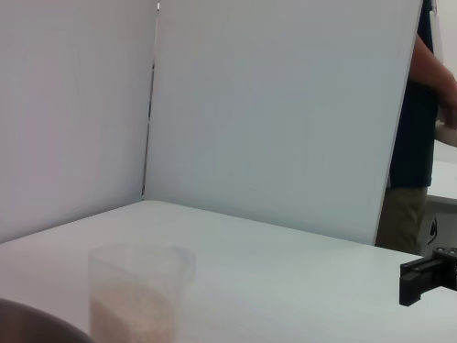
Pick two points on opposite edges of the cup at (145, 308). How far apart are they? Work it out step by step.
Actual size ≈ 6.0 cm
Opposite edges: (89, 308), (180, 308)
Apparent size = 180 - 89 = 91 px
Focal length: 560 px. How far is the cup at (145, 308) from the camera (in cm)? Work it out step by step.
Depth = focal length · actual size / apparent size = 560 · 6.0 / 91 = 36.9 cm
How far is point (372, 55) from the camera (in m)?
0.775
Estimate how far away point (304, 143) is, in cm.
82.4
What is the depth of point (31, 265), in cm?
55.8
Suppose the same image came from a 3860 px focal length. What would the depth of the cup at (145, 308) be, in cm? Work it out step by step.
Depth = focal length · actual size / apparent size = 3860 · 6.0 / 91 = 254.5 cm
